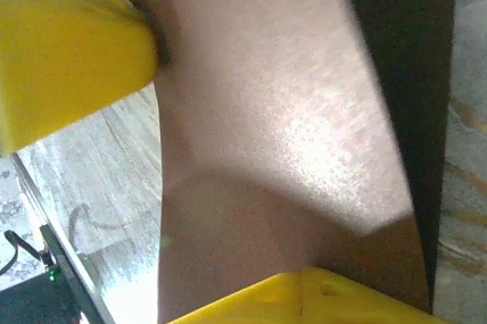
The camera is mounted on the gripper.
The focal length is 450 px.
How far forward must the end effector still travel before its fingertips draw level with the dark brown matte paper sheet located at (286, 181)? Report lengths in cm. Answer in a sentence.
The approach-axis offset between the TCP and the dark brown matte paper sheet located at (286, 181) is 0.8 cm.
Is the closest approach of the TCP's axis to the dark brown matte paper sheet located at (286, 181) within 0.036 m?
Yes.
